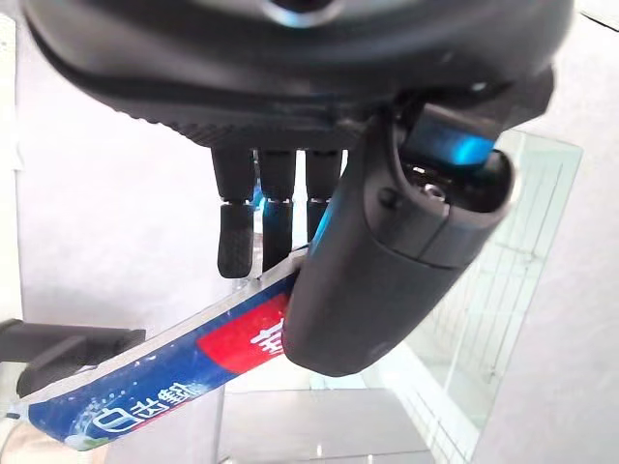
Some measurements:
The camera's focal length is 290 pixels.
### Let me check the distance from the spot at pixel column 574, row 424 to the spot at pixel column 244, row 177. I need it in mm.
1139

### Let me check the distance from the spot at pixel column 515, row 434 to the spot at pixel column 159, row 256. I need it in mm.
962

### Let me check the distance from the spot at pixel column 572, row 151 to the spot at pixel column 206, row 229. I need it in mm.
704

